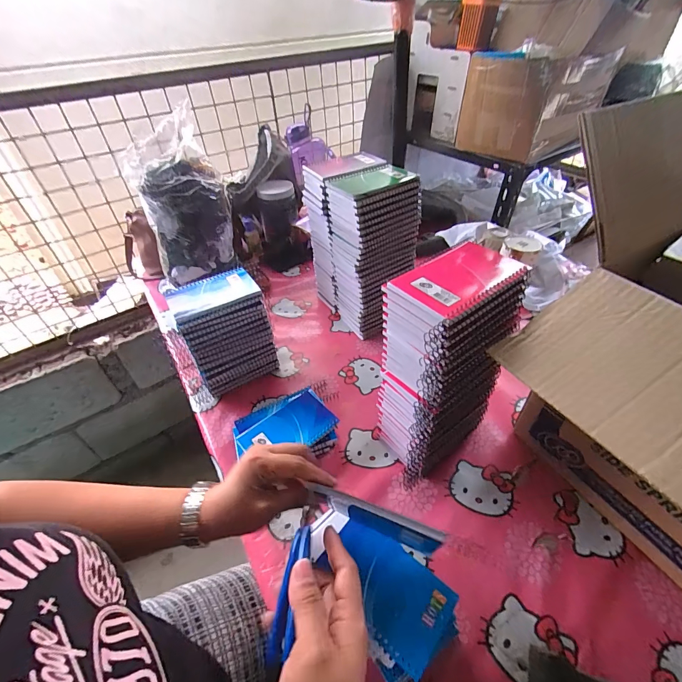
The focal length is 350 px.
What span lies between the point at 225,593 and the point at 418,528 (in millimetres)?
303

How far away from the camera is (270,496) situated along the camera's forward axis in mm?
327

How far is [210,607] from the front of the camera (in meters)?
0.43

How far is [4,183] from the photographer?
76.1 cm

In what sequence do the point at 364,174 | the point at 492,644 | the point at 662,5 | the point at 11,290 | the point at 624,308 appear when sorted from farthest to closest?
the point at 662,5
the point at 11,290
the point at 364,174
the point at 492,644
the point at 624,308

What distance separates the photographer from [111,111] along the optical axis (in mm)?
794

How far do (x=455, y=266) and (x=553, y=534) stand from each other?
35.5 cm

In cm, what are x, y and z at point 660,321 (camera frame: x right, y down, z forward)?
(26.8, -1.6, 29.8)

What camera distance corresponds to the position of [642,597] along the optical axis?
390 mm

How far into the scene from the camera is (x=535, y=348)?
0.32 metres

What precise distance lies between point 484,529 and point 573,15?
1071 millimetres

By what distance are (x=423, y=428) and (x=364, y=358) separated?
26.0cm

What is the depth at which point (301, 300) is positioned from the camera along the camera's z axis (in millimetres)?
814

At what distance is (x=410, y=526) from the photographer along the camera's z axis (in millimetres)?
309

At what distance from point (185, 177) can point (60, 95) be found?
1.069ft

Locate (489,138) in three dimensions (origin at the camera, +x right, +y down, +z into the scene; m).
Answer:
(0.387, -0.527, 0.921)

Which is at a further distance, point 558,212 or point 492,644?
point 558,212

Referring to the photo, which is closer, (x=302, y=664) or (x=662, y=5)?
(x=302, y=664)

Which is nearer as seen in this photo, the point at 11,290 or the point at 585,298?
the point at 585,298

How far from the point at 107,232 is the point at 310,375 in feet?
2.30

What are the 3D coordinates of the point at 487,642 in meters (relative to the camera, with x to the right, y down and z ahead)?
(0.153, 0.315, 0.370)

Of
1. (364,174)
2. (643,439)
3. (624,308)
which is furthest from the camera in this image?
(364,174)

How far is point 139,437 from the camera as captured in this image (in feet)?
3.98
